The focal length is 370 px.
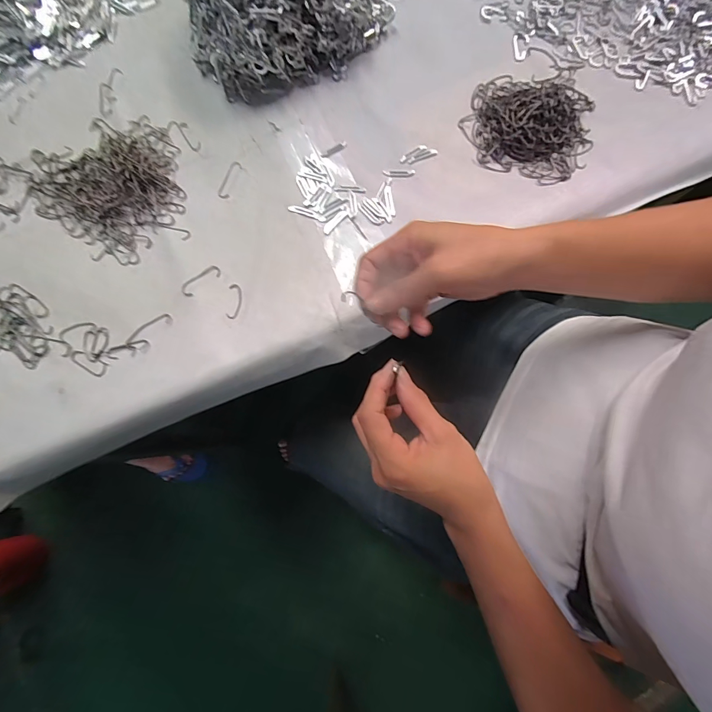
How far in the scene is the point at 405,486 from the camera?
24.9 cm

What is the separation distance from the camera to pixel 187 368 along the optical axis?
0.366 meters

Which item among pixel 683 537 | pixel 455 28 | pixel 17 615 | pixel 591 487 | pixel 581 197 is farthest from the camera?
pixel 17 615

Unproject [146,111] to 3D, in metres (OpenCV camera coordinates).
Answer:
(-0.244, -0.285, 0.428)

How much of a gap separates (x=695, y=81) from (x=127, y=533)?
1694mm

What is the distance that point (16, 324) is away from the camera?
14.84 inches

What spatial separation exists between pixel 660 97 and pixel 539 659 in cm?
59.6

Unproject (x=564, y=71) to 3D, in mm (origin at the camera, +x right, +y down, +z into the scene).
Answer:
(247, -336, 435)

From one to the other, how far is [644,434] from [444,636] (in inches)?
42.15

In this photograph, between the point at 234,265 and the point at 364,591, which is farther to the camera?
the point at 364,591

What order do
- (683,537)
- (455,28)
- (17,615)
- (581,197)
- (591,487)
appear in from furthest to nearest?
(17,615)
(455,28)
(581,197)
(591,487)
(683,537)

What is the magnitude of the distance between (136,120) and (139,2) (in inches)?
7.04

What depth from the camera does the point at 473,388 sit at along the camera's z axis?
0.437 metres

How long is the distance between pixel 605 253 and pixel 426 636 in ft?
3.737

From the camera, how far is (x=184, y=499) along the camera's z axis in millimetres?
1352

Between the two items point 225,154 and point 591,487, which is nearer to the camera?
point 591,487

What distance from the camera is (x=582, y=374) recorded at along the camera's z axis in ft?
1.111

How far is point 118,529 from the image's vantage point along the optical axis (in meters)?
1.228

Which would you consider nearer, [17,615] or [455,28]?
[455,28]

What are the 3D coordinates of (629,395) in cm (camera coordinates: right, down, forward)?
(20.8, 3.0, 27.9)

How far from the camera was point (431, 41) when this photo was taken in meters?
0.451

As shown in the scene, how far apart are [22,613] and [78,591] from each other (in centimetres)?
12.8

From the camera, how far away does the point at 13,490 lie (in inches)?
14.61
